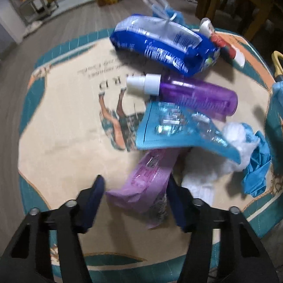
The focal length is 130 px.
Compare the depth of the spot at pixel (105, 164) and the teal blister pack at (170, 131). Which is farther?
The spot at pixel (105, 164).
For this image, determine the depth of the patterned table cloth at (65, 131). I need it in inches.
5.5 inches.
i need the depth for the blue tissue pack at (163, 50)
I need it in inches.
4.9 inches.
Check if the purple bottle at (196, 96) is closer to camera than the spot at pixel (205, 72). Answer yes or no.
Yes.
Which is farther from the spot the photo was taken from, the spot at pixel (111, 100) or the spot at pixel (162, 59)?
The spot at pixel (111, 100).
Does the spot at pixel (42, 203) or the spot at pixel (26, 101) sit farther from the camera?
The spot at pixel (26, 101).
